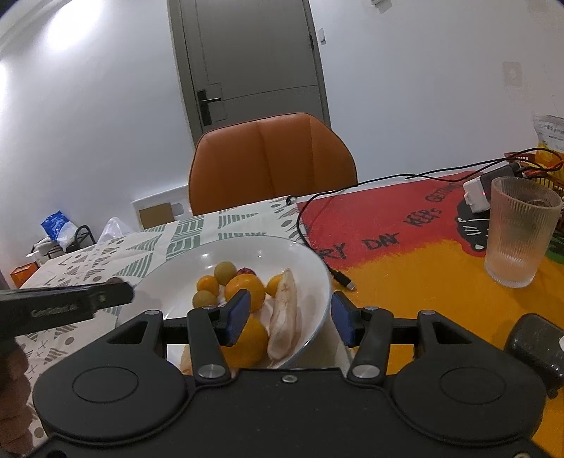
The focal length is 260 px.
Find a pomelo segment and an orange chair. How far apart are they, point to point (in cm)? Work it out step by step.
Pomelo segment: at (284, 314), depth ≈ 18.2 cm
Orange chair: at (271, 159), depth ≈ 76.5 cm
Gap in the image plane ≈ 28.2 cm
Depth gap = 76.5 − 18.2 = 58.3 cm
Distance = √(gap in the image plane² + depth gap²) = √(28.2² + 58.3²) = 64.8 cm
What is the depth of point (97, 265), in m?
0.388
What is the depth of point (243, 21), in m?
1.249
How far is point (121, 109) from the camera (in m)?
1.321
